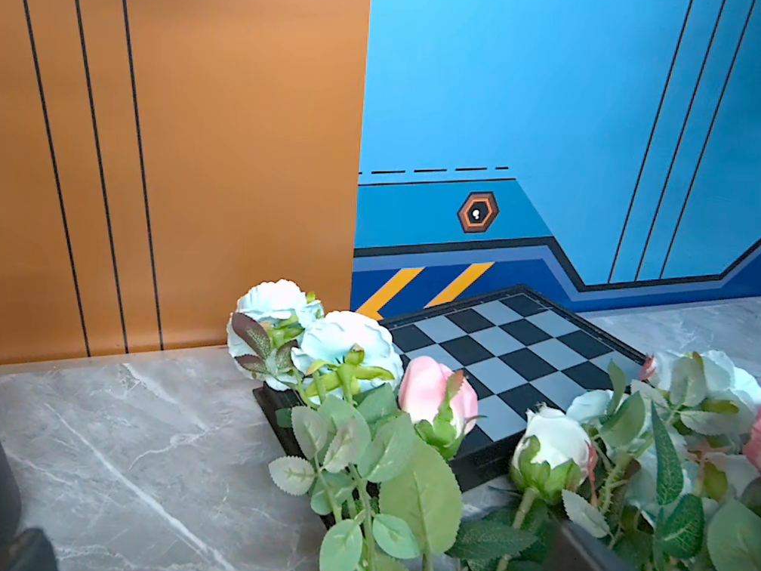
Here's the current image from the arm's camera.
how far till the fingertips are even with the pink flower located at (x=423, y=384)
That'd be 20.1 cm.
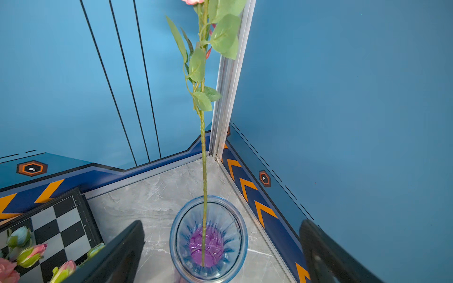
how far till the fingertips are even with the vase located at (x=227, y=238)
That'd be 7.9 cm.
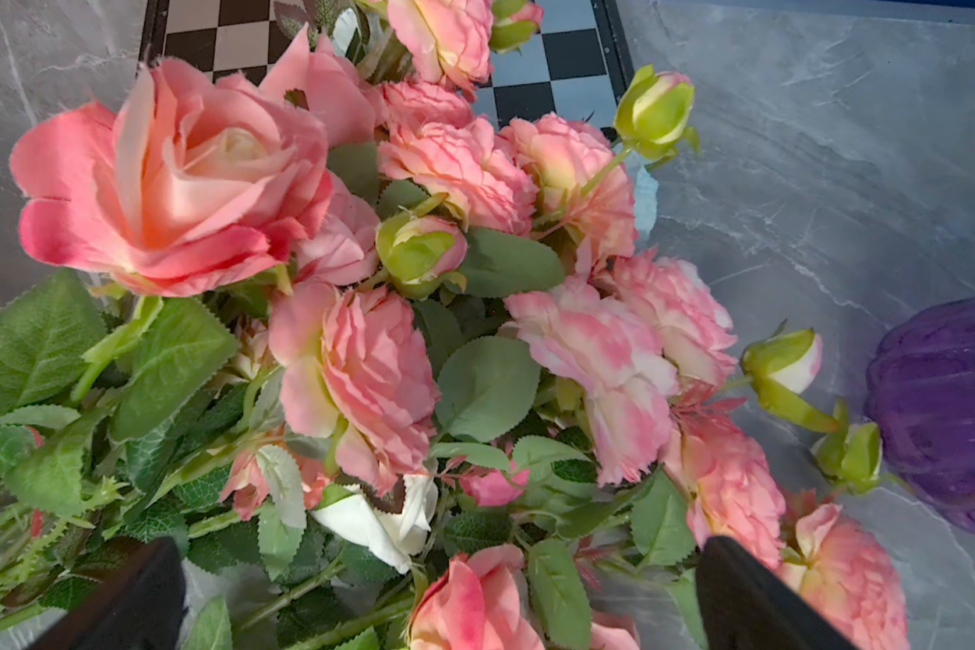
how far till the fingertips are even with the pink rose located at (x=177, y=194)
That'd be 5.2 cm.
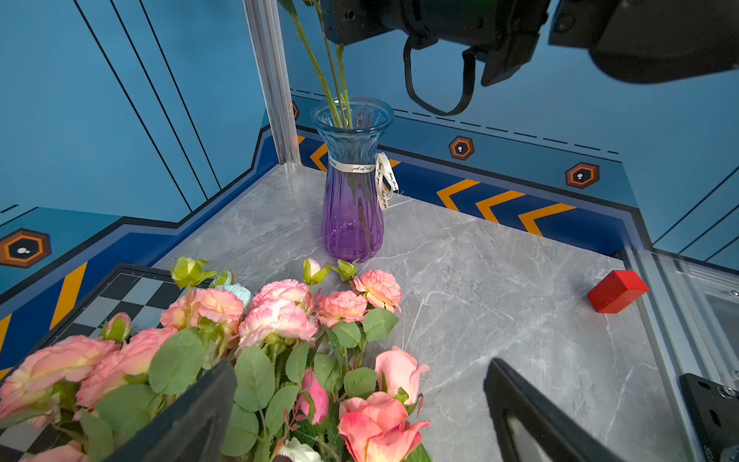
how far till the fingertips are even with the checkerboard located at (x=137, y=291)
That'd be 21.5 cm.
